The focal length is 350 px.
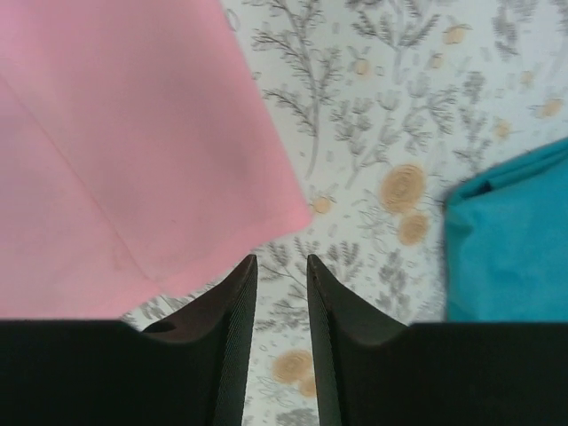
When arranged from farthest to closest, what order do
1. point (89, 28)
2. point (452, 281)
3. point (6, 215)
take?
point (452, 281) → point (6, 215) → point (89, 28)

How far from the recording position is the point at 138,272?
230 millimetres

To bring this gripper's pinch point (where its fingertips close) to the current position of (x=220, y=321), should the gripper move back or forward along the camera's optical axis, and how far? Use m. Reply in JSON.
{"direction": "back", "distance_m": 0.070}

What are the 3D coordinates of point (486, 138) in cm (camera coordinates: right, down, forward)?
(15.7, -6.0, 26.8)

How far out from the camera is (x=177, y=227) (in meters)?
0.23

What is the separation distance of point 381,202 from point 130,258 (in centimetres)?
18.1

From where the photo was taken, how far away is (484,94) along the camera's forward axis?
25.0 centimetres

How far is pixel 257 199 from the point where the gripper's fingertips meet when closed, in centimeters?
9.1

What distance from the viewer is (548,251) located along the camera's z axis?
12.11 inches

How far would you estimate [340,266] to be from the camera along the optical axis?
27.9 centimetres

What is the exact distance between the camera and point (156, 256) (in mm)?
230

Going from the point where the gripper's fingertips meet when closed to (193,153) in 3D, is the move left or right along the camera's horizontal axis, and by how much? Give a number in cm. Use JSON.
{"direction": "left", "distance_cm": 5.3}

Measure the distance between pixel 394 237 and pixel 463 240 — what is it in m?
0.05

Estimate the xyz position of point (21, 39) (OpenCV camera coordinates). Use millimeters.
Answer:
(-124, -84, 163)

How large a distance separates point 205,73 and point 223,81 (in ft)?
0.03

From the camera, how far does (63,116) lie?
0.593 feet

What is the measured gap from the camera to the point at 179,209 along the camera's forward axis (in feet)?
0.72

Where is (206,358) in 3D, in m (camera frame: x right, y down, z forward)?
(-0.013, 0.023, 0.056)

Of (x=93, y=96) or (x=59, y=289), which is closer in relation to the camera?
(x=93, y=96)

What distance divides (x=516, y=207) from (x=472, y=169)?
4.4 cm

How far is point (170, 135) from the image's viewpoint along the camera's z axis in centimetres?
20.0

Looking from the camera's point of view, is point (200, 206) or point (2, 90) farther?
point (200, 206)

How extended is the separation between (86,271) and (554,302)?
42.5cm

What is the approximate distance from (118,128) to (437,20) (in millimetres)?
204

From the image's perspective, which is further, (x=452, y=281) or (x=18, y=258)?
(x=452, y=281)

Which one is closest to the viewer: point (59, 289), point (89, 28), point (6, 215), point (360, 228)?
point (89, 28)

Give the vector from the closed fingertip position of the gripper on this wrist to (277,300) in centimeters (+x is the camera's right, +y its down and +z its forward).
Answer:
(-0.4, 4.7, 12.6)
